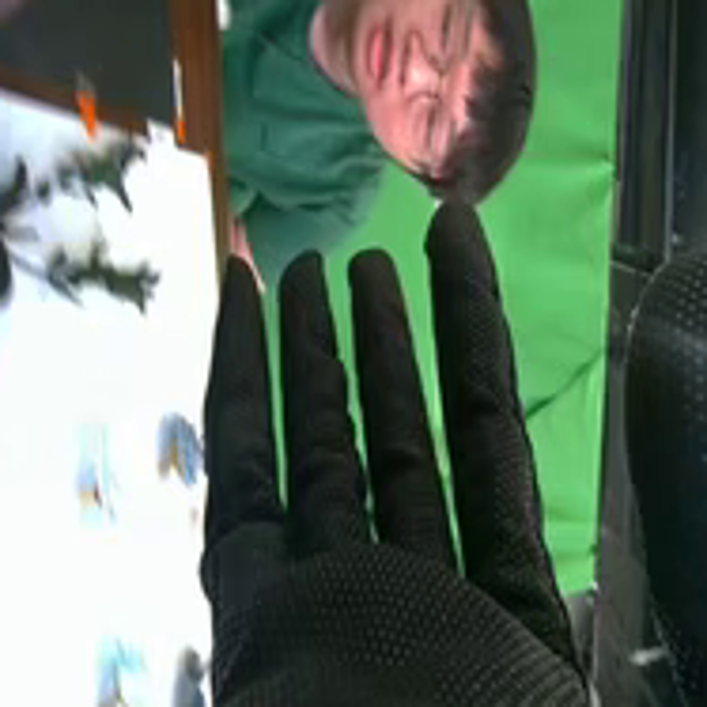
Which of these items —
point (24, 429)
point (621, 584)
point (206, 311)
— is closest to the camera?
point (24, 429)

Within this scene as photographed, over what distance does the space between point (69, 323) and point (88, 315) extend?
16 mm

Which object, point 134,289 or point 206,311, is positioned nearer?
point 134,289

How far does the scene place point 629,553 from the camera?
261.9 centimetres

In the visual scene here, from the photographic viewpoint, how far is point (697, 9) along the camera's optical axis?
1994mm

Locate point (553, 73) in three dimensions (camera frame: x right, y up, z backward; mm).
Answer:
(632, 496, -1309)

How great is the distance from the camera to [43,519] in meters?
0.21

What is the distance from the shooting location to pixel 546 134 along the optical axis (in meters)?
1.33

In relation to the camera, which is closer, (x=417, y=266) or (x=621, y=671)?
(x=417, y=266)

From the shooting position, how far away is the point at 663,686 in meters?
2.36

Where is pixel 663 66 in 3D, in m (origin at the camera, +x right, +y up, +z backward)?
(1.673, 0.873, -2.198)

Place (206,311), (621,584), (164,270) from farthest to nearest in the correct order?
(621,584)
(206,311)
(164,270)

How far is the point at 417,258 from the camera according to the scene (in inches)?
54.60

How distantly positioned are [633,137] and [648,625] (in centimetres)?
168.3

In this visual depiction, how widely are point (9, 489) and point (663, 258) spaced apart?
281.8 centimetres

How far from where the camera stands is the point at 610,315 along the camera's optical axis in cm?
272.6

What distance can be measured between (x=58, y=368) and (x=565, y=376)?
1499 mm

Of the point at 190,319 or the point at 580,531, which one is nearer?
the point at 190,319

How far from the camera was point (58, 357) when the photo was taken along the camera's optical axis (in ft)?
0.72

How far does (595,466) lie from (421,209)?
0.81m

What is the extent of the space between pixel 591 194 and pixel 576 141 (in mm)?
111

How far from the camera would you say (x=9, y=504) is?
188mm

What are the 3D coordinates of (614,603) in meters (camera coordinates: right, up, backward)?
(1.827, -0.984, -2.861)
